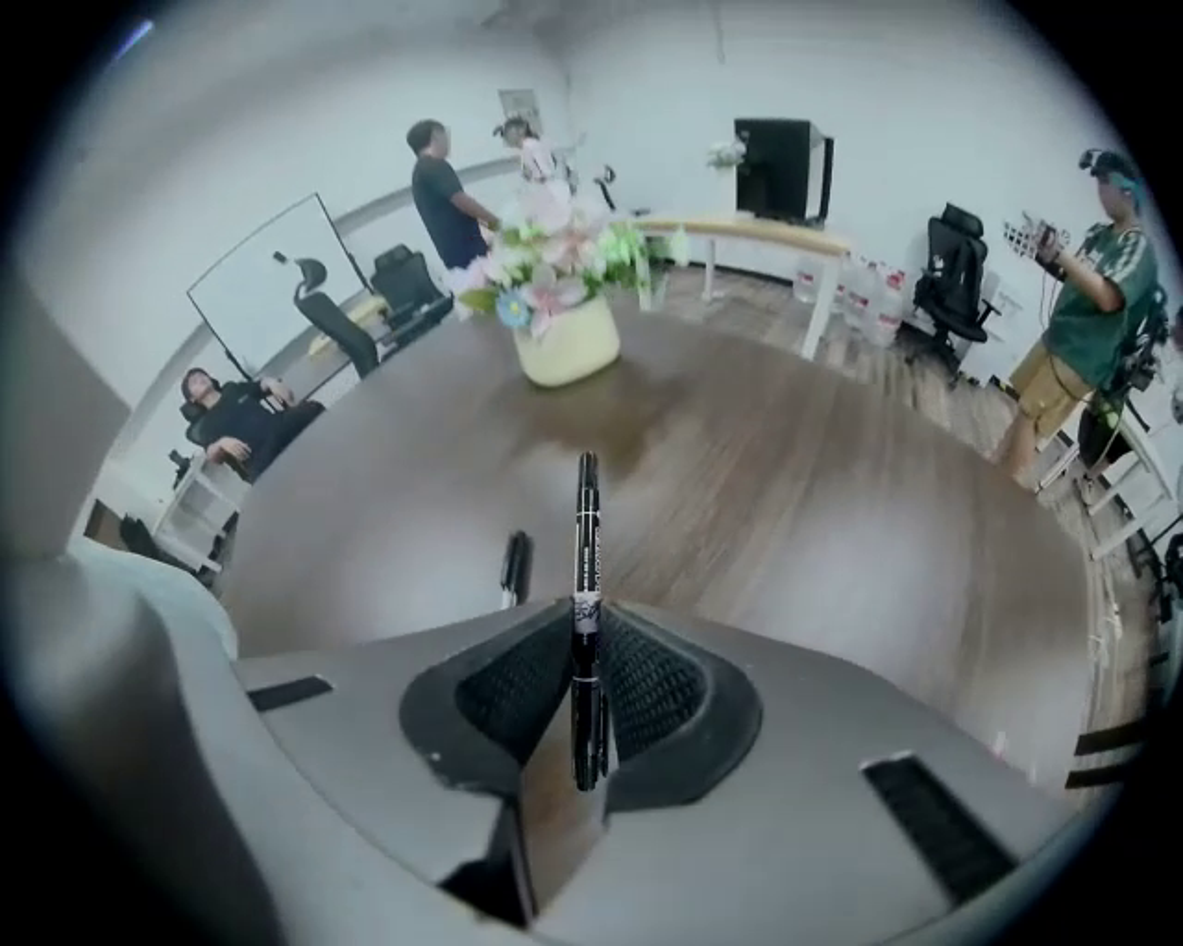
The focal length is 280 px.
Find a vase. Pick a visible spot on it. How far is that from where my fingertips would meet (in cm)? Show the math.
Where the fingertips would meet: pixel (573, 597), depth: about 10.7 cm
Vase: pixel (581, 342), depth: about 29.5 cm
Ahead = object depth - fingertip depth = 29.5 - 10.7 = 18.8 cm
Right of the fingertips: about -0.4 cm
Down from the fingertips: about -19.1 cm
Distance = sqrt(ahead^2 + right^2 + down^2) = sqrt(18.8^2 + (-0.4)^2 + (-19.1)^2) = 26.8 cm
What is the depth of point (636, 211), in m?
2.44
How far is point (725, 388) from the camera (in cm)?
27.3
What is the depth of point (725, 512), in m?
0.20
